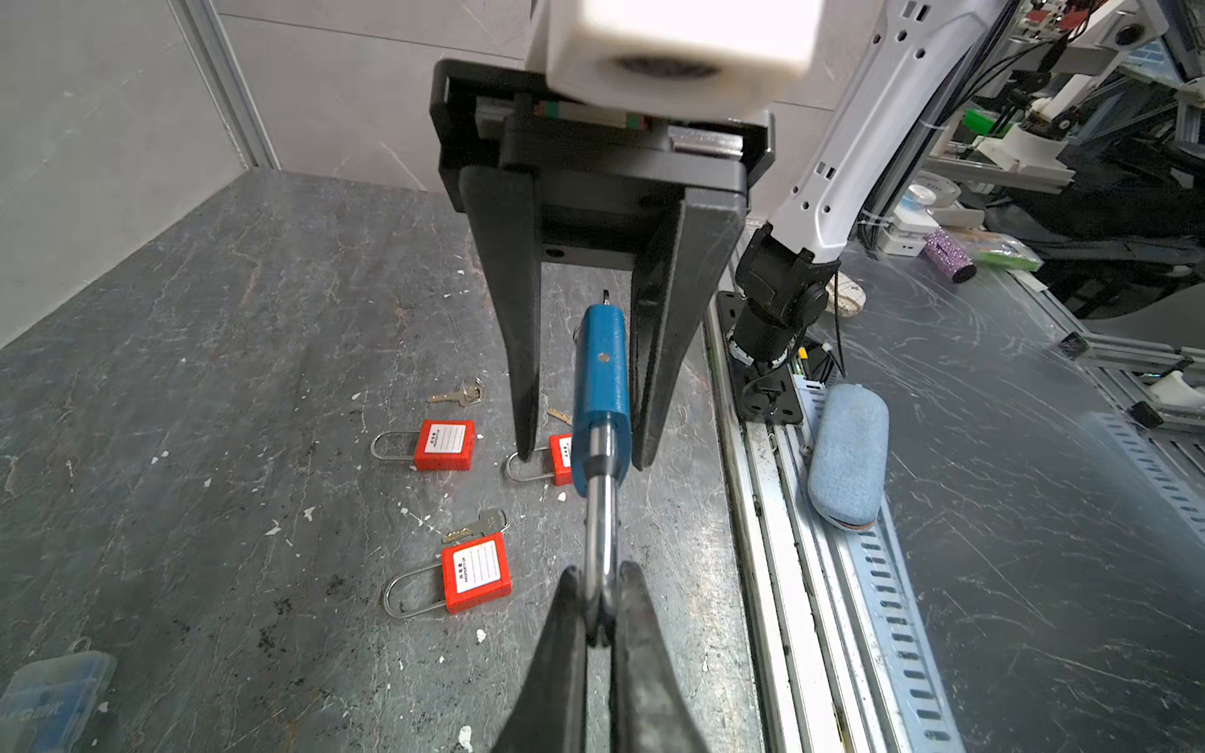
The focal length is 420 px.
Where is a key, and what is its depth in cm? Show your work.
Location: (491, 524)
Edge pixels: (446, 534), (506, 517)
Size in the image = √((506 - 446)² + (534 - 517)²) = 62 px
Real size ≈ 4.9 cm
Distance = focal length · real size / size in the image = 420 · 4.9 / 62 = 33.2 cm
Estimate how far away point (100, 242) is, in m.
0.49
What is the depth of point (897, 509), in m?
0.40
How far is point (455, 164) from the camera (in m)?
0.13
